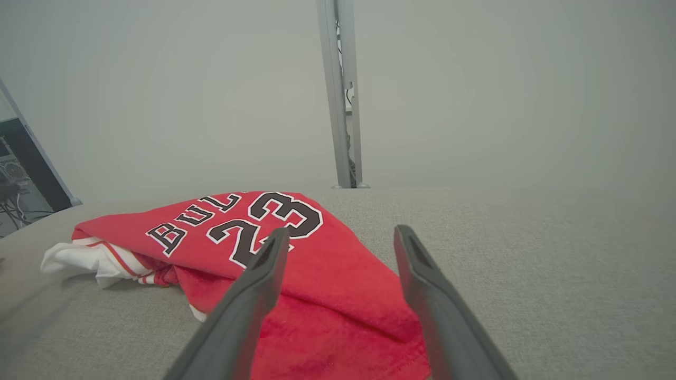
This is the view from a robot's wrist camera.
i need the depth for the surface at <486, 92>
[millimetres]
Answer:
578 millimetres
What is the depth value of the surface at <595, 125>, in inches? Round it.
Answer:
23 inches
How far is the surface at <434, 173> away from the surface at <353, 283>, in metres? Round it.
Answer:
0.58 metres
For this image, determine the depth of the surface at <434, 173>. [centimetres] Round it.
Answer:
69 centimetres
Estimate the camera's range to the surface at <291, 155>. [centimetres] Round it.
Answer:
71 centimetres
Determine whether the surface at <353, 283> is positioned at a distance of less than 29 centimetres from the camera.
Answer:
yes
